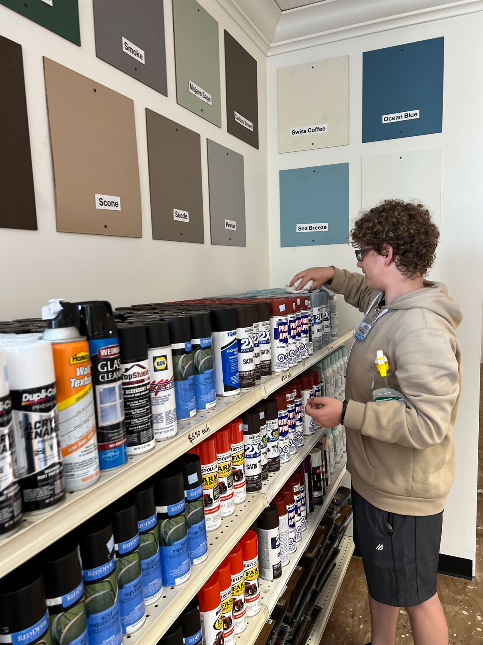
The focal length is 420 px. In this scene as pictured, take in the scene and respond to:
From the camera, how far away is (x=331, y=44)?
104 inches

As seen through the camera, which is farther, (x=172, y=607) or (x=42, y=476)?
(x=172, y=607)

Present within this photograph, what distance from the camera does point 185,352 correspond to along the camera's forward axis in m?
0.91

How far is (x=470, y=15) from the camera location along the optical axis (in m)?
2.37

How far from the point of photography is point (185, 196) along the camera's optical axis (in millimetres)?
1860

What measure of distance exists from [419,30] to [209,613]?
3.05m

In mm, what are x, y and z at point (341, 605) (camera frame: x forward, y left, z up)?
(2420, -583, -1638)

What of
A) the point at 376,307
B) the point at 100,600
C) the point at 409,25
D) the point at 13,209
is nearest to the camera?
the point at 100,600

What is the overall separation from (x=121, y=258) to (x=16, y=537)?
3.68 feet

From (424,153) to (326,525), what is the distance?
88.2 inches

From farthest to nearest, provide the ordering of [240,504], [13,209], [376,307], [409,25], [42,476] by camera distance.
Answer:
[409,25] → [376,307] → [240,504] → [13,209] → [42,476]

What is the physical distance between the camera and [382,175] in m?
2.62

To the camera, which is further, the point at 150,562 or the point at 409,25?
the point at 409,25

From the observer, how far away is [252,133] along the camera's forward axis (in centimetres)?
259

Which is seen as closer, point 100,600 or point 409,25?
point 100,600

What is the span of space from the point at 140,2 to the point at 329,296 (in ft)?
4.64

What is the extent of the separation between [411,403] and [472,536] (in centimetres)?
190

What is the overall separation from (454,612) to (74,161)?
2.92 meters

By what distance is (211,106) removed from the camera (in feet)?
6.74

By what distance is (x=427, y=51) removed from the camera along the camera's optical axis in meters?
2.45

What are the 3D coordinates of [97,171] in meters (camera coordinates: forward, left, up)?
(1.35, 0.47, 0.49)

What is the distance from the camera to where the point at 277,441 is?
1507 millimetres

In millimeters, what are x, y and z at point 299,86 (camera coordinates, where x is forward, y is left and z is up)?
(2727, -379, 1539)
